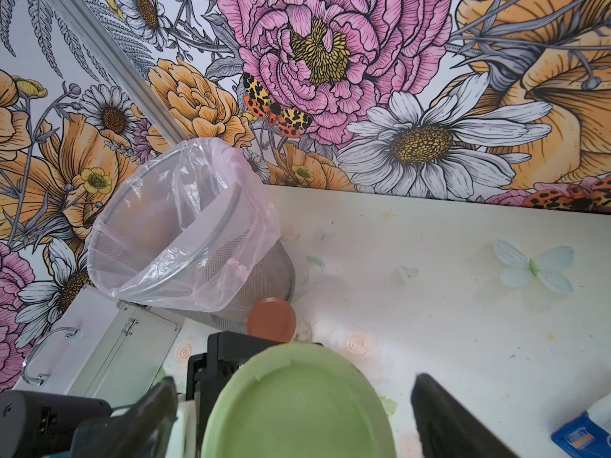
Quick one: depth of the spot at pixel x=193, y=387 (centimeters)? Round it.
Roughly 18 cm.
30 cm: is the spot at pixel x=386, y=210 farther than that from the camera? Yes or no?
yes
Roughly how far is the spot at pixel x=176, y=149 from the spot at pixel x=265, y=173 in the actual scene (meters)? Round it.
My estimate is 0.32 m.
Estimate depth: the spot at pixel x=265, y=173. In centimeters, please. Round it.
About 73 cm.
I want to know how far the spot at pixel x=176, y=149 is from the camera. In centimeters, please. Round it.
It's roughly 43 cm from the lens.
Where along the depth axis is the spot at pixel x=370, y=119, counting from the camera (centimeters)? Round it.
48 cm from the camera.
